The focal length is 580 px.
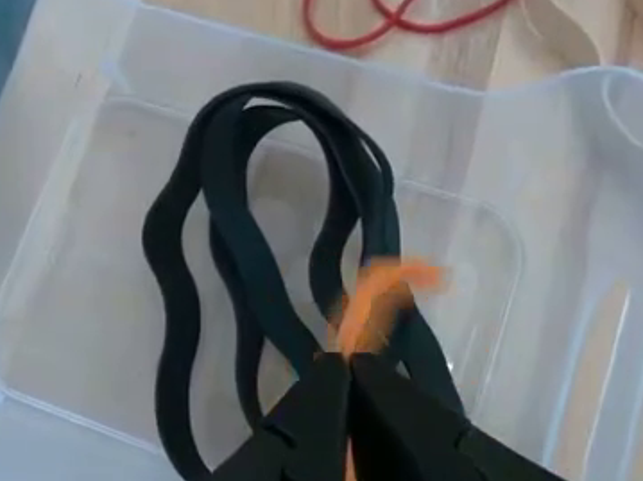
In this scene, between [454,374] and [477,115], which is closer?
[454,374]

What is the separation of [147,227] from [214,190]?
3.3 cm

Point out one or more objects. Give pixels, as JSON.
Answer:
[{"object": "black rubber band", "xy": [248, 220]}, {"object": "clear bin", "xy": [617, 113]}, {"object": "orange rubber band", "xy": [387, 292]}]

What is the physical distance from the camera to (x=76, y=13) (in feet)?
0.757

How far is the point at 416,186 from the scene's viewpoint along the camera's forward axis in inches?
8.23

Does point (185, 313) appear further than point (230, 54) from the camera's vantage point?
No

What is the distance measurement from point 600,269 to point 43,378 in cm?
19.5

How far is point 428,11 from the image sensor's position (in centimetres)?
22.6

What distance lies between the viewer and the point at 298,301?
0.200 metres

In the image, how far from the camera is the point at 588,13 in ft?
0.736

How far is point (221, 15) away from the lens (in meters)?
0.229

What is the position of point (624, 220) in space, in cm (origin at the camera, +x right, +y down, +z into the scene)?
(10.3, -0.6, 20.4)

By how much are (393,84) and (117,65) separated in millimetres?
106

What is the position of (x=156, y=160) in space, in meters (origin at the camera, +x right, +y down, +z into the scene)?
(-0.061, -0.030, 0.214)

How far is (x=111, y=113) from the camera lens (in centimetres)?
21.9

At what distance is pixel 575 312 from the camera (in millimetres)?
197

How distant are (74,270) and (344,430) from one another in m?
0.160
